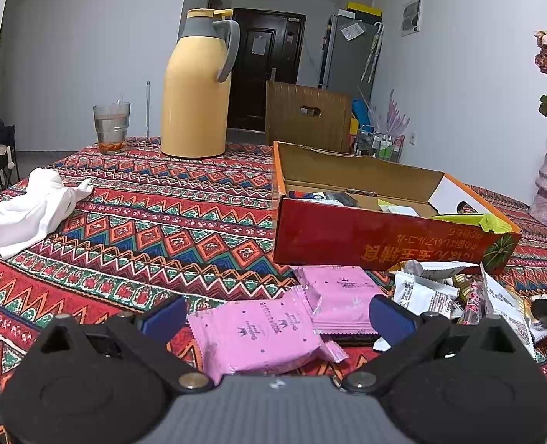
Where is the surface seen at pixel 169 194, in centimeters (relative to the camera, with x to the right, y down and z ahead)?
(-14.8, -3.9, 38.8)

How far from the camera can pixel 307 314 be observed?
0.639 feet

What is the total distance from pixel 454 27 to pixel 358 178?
1.630 metres

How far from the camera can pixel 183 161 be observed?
0.530 m

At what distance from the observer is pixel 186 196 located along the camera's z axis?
0.390 m

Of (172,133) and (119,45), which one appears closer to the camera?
(172,133)

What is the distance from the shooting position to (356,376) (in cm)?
6.0

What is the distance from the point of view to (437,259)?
0.283m

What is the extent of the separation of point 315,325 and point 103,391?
0.500 feet

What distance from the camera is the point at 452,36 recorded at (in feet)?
4.019

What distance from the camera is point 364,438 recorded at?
4.0 centimetres

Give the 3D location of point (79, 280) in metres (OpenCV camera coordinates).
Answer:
(-0.173, 0.052, 0.210)

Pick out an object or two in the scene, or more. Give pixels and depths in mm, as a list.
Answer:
- pink packet [252,334]: 171 mm

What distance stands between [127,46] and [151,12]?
411 millimetres

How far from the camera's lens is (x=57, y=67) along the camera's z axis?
215.5 centimetres

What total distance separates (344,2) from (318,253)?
13.736ft

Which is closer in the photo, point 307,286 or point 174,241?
point 307,286

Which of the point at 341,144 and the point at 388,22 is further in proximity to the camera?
the point at 388,22
